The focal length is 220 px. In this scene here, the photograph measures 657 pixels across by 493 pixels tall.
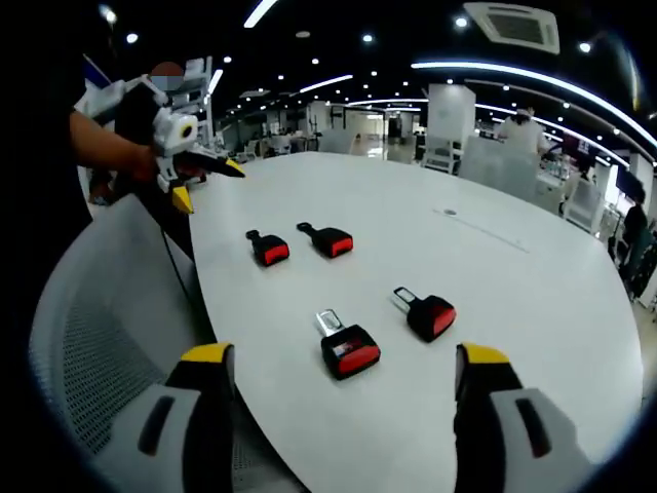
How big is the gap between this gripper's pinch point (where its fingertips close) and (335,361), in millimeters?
73

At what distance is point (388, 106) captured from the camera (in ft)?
17.25

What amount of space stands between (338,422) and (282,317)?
0.487 feet

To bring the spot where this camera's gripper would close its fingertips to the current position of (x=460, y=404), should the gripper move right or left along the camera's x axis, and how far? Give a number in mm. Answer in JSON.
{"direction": "right", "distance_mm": 50}

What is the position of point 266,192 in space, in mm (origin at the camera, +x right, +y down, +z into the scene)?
(-253, -217, 748)

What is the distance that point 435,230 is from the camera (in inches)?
18.07

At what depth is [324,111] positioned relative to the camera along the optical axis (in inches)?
211.69

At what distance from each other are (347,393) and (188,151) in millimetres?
424

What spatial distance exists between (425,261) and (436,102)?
17.912 ft

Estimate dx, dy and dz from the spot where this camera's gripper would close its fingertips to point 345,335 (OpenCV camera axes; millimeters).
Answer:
(6, 23, 82)

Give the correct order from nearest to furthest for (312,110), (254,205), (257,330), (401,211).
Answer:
1. (257,330)
2. (401,211)
3. (254,205)
4. (312,110)

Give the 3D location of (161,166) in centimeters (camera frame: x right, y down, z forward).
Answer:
(-28.9, -14.1, 25.3)

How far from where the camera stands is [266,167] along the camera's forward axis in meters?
1.24

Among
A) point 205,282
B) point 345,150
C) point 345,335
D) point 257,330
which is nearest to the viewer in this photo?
point 345,335

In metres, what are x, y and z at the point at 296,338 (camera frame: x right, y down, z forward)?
(-0.045, 0.100, 0.234)

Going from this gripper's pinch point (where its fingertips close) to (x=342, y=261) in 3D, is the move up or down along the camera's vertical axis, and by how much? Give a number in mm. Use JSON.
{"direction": "up", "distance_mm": 45}

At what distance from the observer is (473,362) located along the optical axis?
8.0 cm

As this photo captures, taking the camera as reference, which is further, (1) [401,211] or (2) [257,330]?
(1) [401,211]

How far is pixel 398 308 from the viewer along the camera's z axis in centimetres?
26.9

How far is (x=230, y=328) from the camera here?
24.3 cm

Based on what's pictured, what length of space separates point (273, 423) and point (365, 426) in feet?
0.27

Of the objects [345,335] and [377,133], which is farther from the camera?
[377,133]

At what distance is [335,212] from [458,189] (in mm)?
585

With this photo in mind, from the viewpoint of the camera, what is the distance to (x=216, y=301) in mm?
283

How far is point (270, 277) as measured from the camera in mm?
330

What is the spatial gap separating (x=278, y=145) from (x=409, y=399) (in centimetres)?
573.7

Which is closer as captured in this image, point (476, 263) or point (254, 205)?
point (476, 263)
